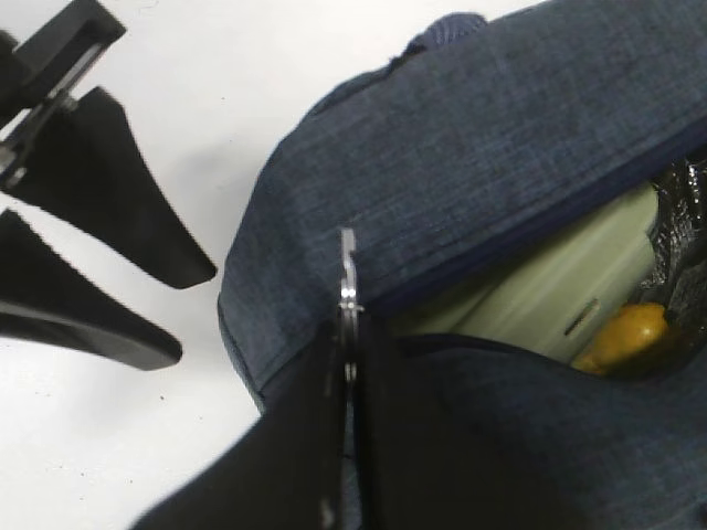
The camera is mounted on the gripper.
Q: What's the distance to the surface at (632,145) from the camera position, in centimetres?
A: 13.4 centimetres from the camera.
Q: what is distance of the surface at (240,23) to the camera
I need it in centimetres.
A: Roughly 41.2 centimetres from the viewpoint.
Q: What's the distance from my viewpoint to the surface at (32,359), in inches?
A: Depth: 10.6 inches.
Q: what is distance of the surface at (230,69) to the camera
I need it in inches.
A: The surface at (230,69) sits about 15.3 inches away.
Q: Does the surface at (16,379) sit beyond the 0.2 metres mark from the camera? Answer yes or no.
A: yes
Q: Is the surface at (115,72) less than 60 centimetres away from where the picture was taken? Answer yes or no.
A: yes
